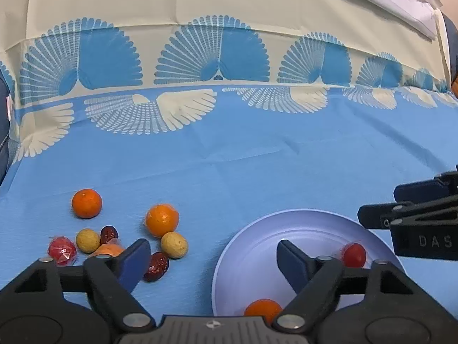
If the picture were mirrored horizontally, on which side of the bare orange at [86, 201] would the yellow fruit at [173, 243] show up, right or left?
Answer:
left
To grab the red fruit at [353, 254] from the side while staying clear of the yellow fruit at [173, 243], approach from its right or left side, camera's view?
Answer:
right
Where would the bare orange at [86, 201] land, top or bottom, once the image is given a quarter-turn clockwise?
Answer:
top
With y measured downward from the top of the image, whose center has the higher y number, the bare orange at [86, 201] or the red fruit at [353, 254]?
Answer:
the red fruit
